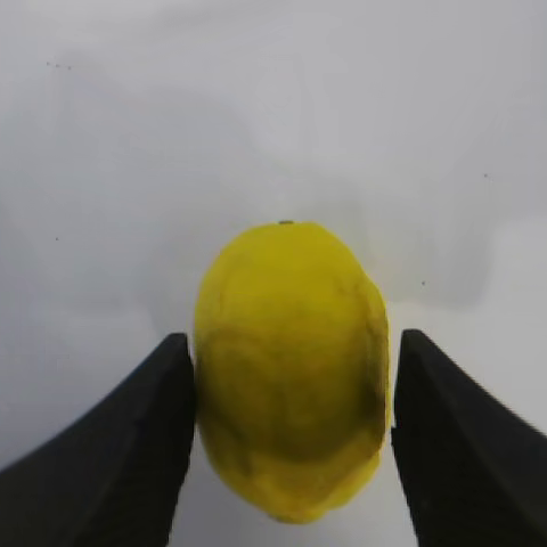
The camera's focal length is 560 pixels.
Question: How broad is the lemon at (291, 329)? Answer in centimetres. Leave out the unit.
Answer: 4.0

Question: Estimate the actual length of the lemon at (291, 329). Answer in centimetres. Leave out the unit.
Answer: 6.2

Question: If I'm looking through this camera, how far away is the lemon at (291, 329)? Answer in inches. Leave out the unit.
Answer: 4.2

